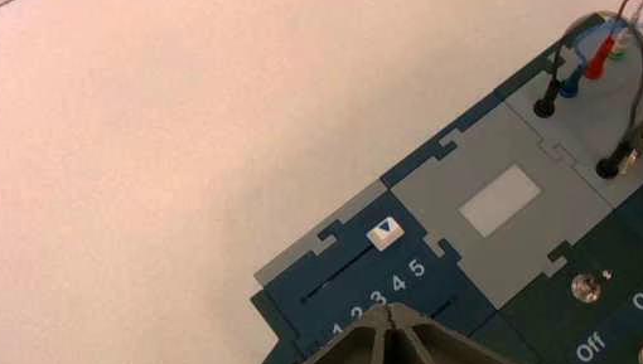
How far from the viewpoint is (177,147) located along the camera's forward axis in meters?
0.468

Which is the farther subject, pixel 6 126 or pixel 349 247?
pixel 6 126

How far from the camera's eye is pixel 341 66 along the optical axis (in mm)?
485

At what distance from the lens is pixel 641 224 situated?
32.1cm

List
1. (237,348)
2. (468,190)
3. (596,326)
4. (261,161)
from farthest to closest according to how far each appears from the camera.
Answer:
(261,161)
(237,348)
(468,190)
(596,326)

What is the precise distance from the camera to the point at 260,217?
43.8 cm

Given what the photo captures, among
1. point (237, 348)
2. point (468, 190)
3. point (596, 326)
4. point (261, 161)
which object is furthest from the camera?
point (261, 161)

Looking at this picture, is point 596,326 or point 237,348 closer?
point 596,326

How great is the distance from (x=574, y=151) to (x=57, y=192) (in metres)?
0.398

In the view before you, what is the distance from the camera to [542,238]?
324 mm

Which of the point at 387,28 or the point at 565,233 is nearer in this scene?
the point at 565,233

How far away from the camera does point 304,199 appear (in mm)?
440

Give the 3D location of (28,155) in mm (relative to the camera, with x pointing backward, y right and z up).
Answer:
(-478, -247, 21)

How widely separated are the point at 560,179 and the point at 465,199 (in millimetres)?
62

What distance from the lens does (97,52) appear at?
51.3 centimetres

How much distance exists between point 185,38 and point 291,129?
0.444 feet

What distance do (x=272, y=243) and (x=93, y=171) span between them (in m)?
0.165

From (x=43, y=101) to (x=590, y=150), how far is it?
0.444 metres

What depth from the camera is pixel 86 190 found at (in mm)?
461

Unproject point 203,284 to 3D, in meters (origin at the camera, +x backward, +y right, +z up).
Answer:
(-0.421, -0.090, -0.079)

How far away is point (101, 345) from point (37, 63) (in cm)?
26.6

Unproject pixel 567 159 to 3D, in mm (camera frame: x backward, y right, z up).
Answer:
(-342, 157, 14)

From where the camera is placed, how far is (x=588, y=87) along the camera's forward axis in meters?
0.360
